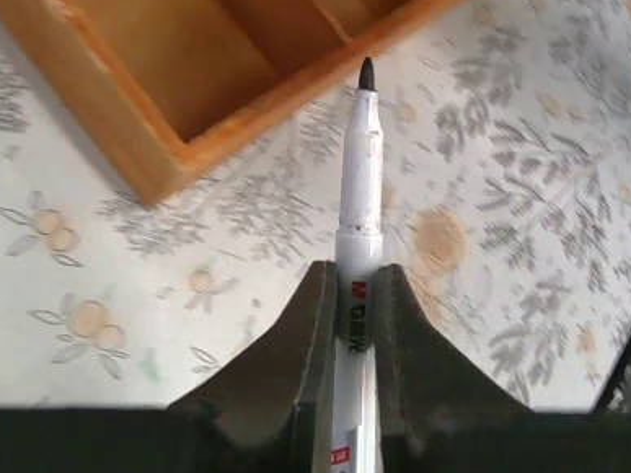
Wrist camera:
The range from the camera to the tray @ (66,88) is 25.7 cm.
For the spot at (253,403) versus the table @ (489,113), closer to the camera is the spot at (253,403).
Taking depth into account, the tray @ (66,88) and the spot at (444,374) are 21.2 cm apart.
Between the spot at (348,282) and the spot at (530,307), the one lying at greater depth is the spot at (530,307).
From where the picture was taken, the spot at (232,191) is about 28.8 cm away.
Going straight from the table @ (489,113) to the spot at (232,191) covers 15.3 cm.
